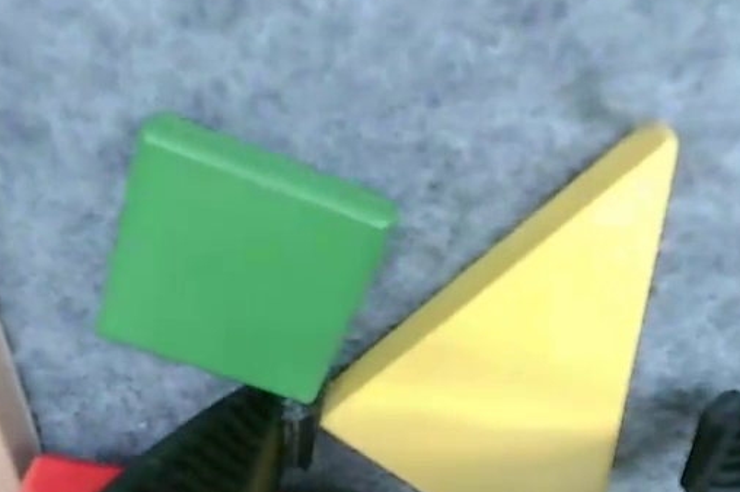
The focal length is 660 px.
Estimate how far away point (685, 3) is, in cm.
8.1
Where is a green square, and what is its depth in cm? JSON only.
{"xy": [246, 256], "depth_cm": 8.9}
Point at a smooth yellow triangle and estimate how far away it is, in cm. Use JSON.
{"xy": [490, 399], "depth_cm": 10.2}
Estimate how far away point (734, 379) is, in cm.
11.1
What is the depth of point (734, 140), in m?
0.09
